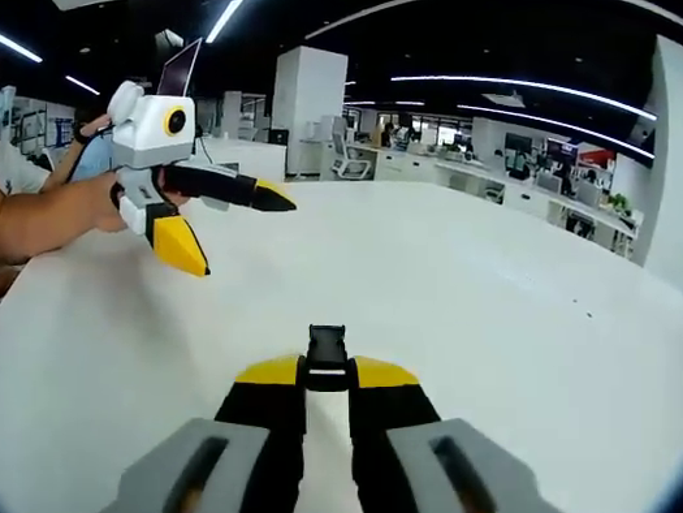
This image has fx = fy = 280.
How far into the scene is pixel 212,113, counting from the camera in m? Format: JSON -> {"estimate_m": 4.72}
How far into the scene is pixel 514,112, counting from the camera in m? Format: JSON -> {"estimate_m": 4.51}
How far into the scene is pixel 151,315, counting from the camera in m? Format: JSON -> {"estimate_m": 0.18}
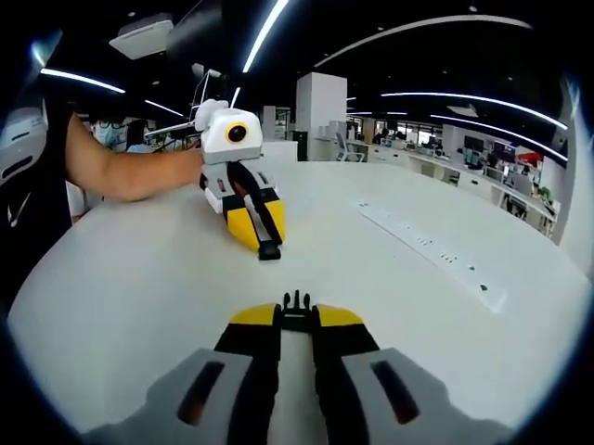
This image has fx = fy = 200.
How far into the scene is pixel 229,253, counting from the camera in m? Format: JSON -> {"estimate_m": 0.19}
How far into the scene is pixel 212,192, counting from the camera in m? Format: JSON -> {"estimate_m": 0.21}
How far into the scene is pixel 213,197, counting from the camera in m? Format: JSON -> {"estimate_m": 0.20}
